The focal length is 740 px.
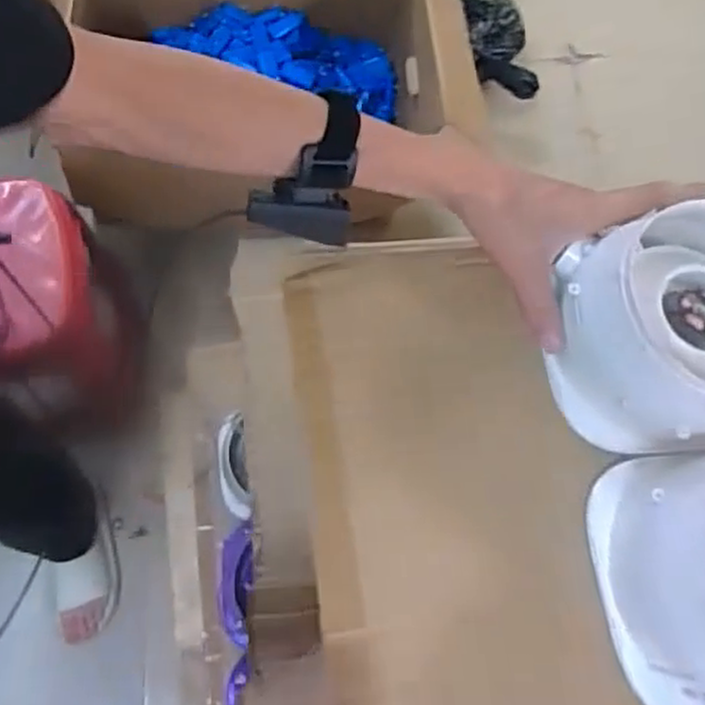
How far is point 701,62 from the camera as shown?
5.772 ft

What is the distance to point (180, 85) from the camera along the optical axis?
38.4cm

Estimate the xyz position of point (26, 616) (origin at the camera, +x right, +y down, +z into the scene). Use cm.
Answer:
(-53.2, 41.5, 124.9)

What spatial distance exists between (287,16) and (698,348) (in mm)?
1205

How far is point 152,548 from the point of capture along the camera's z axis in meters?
1.302

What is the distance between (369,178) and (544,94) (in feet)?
5.166

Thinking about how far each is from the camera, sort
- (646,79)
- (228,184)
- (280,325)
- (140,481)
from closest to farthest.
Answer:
(280,325)
(228,184)
(140,481)
(646,79)

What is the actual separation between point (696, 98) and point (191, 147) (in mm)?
1776

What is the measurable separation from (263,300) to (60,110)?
0.844ft

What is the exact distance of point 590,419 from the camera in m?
0.480

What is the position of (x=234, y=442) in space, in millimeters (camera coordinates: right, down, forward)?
(-147, 102, 925)

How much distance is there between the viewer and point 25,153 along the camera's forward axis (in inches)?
45.34

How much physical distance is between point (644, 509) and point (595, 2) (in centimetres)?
197.8

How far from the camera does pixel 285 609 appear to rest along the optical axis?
54.6 cm

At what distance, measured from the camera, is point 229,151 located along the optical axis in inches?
16.31

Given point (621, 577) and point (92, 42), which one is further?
point (621, 577)

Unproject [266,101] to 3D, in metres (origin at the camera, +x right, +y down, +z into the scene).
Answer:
(-0.050, -0.144, 0.401)

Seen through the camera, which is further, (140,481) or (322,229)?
(140,481)

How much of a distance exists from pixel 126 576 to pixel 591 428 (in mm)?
1007

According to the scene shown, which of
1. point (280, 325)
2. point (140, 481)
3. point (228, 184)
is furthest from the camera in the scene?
point (140, 481)

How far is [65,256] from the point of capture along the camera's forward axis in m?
1.021

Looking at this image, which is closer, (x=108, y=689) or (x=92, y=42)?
(x=92, y=42)

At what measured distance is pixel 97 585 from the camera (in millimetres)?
1276
